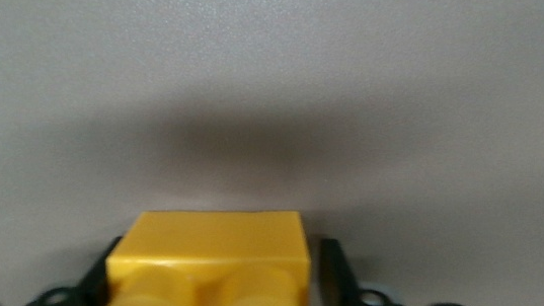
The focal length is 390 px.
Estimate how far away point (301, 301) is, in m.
0.114
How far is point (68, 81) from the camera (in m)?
0.145
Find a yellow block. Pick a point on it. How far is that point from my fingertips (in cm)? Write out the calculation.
Where the fingertips would meet: at (227, 253), depth ≈ 16.4 cm
Yellow block: at (196, 277), depth ≈ 11.8 cm
Ahead = object depth - fingertip depth = 11.8 - 16.4 = -4.6 cm
Right of the fingertips ≈ -0.7 cm
Down from the fingertips ≈ -1.0 cm
Total distance = √(ahead² + right² + down²) = √((-4.6)² + (-0.7)² + (-1.0)²) = 4.8 cm
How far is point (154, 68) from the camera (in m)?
0.144
